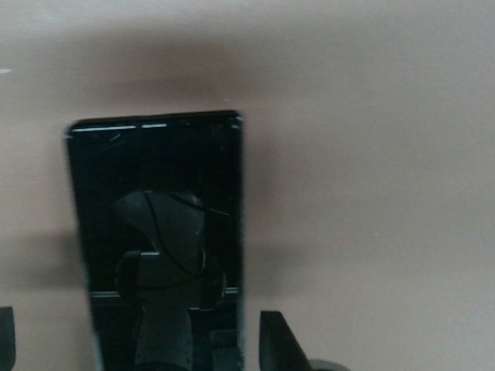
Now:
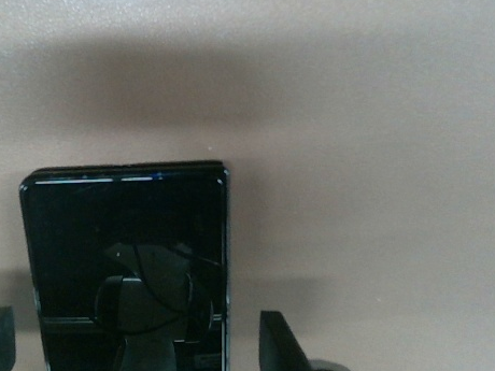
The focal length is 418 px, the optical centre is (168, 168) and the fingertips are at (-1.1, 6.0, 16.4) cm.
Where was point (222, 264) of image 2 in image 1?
[234, 216]
